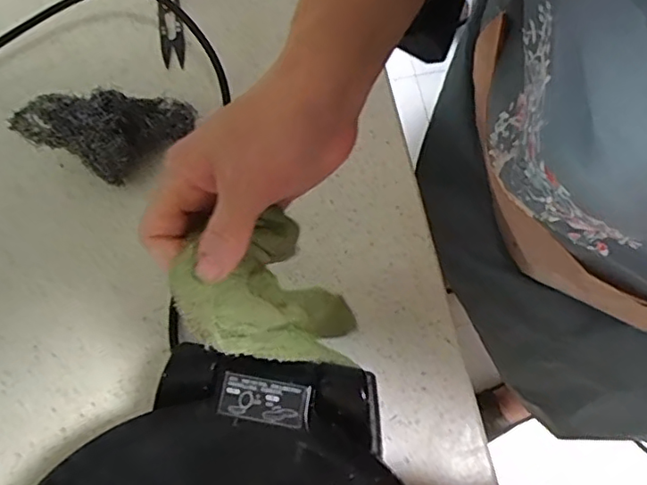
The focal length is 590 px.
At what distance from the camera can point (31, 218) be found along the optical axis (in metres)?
0.484

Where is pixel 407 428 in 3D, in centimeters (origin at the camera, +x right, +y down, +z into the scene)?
(6.1, 13.6, 43.2)

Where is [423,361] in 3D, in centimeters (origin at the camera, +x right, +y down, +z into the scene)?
(7.6, 9.0, 44.5)

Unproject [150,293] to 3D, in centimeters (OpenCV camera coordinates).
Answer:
(-13.6, 4.0, 46.5)

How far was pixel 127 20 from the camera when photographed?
53.2 centimetres

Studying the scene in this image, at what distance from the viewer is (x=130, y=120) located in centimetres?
46.2

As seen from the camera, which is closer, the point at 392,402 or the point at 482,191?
the point at 392,402

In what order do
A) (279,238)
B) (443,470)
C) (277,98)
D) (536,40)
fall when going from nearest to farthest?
(536,40) < (277,98) < (279,238) < (443,470)

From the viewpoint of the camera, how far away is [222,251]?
11.39 inches

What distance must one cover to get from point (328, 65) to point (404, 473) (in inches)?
11.48

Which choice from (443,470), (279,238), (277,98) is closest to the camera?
(277,98)

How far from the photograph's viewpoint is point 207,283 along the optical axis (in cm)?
30.2

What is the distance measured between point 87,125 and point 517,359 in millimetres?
438

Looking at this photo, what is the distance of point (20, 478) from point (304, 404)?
0.229m

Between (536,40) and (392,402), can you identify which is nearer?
(536,40)

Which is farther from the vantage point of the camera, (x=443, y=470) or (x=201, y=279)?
(x=443, y=470)

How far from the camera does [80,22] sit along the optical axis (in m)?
0.533

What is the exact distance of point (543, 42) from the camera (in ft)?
0.803

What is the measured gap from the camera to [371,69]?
0.301 meters

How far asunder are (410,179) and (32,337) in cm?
32.2

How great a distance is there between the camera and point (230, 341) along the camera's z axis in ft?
1.032

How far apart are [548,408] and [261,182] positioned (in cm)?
44.0

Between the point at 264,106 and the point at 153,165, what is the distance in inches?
9.00
